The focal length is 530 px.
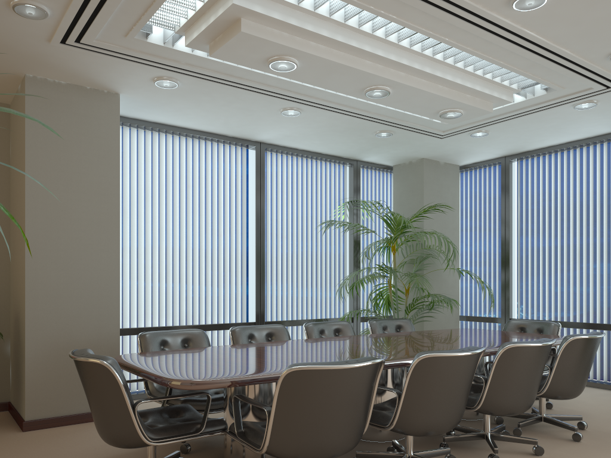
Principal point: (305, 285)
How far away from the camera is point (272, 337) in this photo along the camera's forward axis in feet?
16.7

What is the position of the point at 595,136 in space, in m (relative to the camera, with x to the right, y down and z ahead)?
(3.50, -1.79, 6.36)

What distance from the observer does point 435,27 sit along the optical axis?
3661 mm

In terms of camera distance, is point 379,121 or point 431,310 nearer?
point 379,121

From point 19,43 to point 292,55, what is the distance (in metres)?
2.05

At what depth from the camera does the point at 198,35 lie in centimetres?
357

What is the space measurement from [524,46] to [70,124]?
12.5 ft

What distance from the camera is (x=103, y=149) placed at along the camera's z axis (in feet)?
15.9

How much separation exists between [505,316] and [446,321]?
815 millimetres

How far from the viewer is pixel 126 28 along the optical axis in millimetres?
3688

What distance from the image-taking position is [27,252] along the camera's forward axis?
448cm

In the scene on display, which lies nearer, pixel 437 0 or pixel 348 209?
pixel 437 0

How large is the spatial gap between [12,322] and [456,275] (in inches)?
229

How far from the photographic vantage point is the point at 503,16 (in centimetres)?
352

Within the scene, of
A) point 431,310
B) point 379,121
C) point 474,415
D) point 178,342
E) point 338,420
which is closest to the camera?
point 338,420

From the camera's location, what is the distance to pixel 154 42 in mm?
3888

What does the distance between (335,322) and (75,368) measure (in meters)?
2.56

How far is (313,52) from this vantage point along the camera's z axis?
3.68 m

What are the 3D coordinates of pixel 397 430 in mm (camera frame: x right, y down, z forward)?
(559, 881, 3189)

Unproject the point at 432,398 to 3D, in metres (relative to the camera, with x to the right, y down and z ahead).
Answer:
(0.75, 0.67, 3.12)

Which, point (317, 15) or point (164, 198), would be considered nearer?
point (317, 15)

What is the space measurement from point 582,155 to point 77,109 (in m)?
5.86

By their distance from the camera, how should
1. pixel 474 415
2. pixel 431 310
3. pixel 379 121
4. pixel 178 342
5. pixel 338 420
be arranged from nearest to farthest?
1. pixel 338 420
2. pixel 178 342
3. pixel 474 415
4. pixel 379 121
5. pixel 431 310
